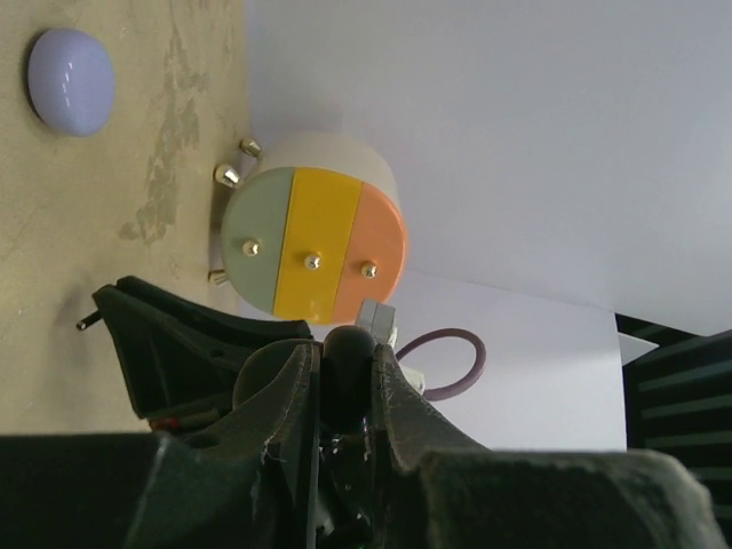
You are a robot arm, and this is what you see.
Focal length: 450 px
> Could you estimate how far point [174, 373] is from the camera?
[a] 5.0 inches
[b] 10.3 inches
[b]
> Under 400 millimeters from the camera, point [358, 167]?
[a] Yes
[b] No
[b]
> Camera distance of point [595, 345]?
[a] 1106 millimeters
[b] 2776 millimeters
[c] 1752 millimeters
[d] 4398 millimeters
[a]
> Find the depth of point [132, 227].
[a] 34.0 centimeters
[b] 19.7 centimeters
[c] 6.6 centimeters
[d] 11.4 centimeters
[a]
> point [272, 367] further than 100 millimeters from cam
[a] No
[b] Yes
[b]
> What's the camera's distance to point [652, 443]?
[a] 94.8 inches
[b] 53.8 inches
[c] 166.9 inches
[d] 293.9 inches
[a]
